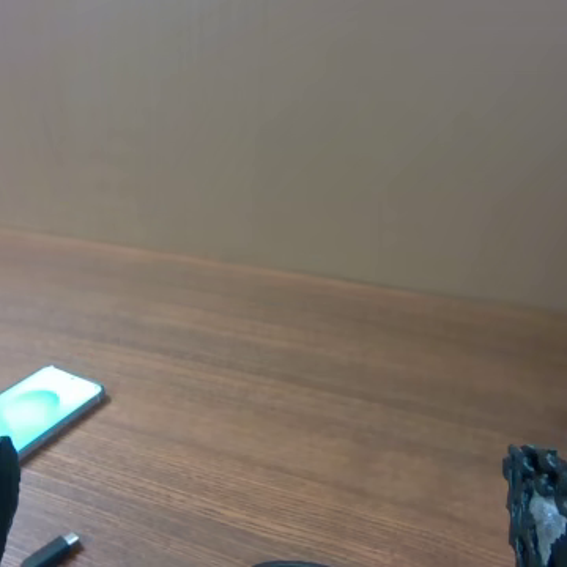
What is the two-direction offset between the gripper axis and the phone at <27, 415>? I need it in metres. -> Left by 0.180 m, then down by 0.177 m.
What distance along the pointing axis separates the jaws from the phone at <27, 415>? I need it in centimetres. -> 23.2 cm.
